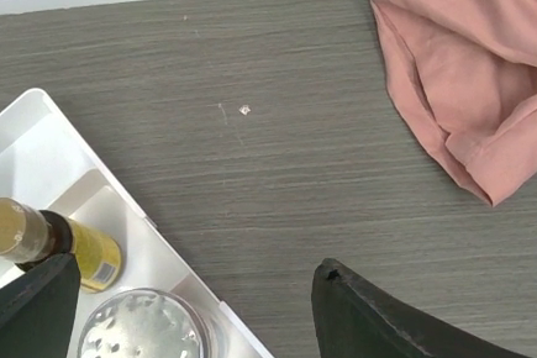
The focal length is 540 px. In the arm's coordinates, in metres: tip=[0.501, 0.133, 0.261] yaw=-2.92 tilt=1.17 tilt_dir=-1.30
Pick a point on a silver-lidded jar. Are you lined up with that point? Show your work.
Silver-lidded jar: pixel (147, 348)
Going straight down, the gripper lands at: (233, 323)
Offset right in the image ≈ -0.030 m
Offset up in the image ≈ -0.019 m
Image right, in the arm's axes = (cos(yaw), sin(yaw)) = (cos(-2.92), sin(-2.92)) = (-0.976, -0.220)
Image up, in the arm's axes = (-sin(yaw), cos(yaw)) = (0.220, -0.976)
Move = offset right × image right + offset up × image up = -0.030 × (-0.976, -0.220) + (-0.019) × (0.220, -0.976) = (0.025, 0.025) m
Target = tip + move = (0.501, 0.133) + (0.025, 0.025) = (0.526, 0.158) m
Distance to move = √(0.025² + 0.025²) = 0.035 m
Lined up (within 0.02 m)? 0.035 ≥ 0.02, so no
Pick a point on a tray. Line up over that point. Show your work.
Tray: pixel (27, 159)
Going straight down, the gripper lands at: (233, 323)
Offset right in the image ≈ -0.162 m
Offset up in the image ≈ 0.131 m
Image right, in the arm's axes = (cos(yaw), sin(yaw)) = (cos(-2.92), sin(-2.92)) = (-0.976, -0.220)
Image up, in the arm's axes = (-sin(yaw), cos(yaw)) = (0.220, -0.976)
Move = offset right × image right + offset up × image up = -0.162 × (-0.976, -0.220) + 0.131 × (0.220, -0.976) = (0.187, -0.092) m
Target = tip + move = (0.501, 0.133) + (0.187, -0.092) = (0.688, 0.041) m
Distance to move = √(0.187² + (-0.092)²) = 0.208 m
Lined up before the move (within 0.02 m)? 0.208 ≥ 0.02, so no
